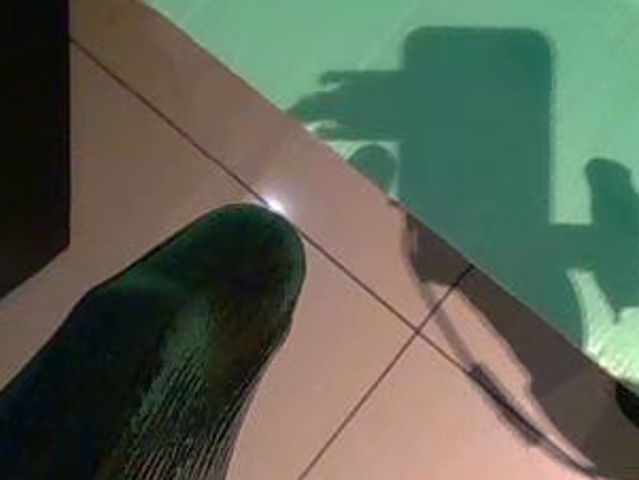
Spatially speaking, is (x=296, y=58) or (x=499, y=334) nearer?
(x=296, y=58)

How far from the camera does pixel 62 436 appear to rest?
0.220ft

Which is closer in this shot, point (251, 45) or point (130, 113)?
point (251, 45)

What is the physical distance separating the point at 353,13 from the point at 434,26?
28mm

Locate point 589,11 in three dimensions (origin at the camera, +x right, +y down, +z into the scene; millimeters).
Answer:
(85, -72, 259)

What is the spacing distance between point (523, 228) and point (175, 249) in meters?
0.183

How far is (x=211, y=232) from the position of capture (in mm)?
98

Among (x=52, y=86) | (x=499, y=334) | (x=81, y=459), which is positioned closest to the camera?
(x=81, y=459)

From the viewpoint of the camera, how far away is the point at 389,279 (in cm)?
81.5

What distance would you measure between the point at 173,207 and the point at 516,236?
0.661m

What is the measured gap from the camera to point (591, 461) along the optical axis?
0.745 meters

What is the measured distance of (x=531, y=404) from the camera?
767 mm

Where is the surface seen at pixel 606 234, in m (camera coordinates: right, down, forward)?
(0.088, -0.001, 0.252)

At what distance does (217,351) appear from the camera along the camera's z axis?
82 millimetres

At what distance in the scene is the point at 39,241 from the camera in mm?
884

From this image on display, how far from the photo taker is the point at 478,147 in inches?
10.44

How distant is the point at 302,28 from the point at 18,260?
66.9cm

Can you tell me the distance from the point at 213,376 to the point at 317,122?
0.205 metres

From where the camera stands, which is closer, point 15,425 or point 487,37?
point 15,425

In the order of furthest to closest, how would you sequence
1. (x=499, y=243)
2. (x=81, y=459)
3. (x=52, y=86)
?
(x=52, y=86), (x=499, y=243), (x=81, y=459)

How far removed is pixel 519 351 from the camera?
2.538 feet

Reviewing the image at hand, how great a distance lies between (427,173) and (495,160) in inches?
0.86

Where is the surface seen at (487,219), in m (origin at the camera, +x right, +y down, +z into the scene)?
(0.052, -0.005, 0.262)
